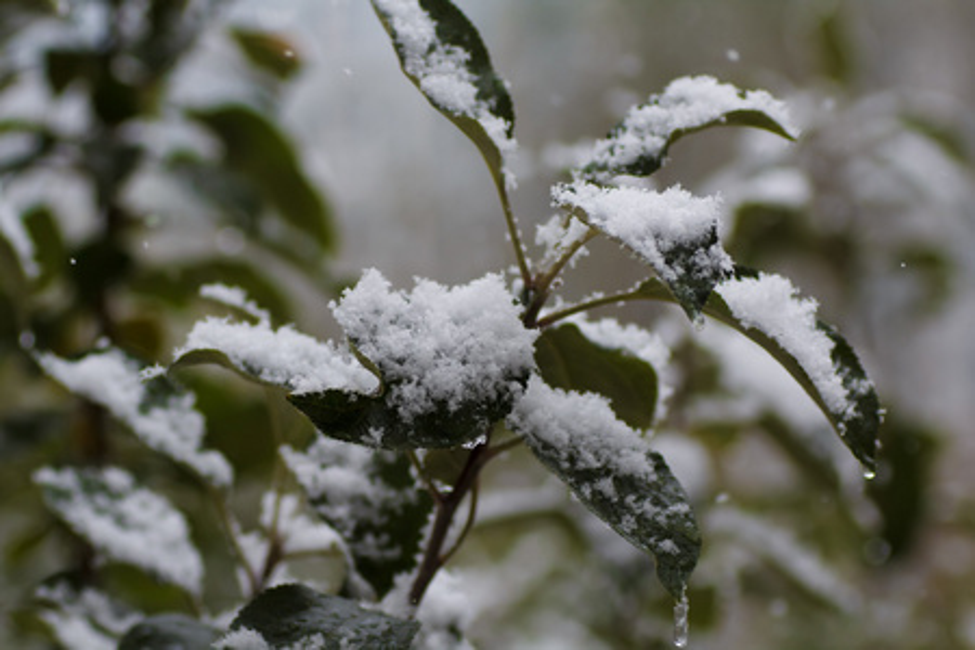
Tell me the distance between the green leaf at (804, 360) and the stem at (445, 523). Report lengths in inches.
3.7

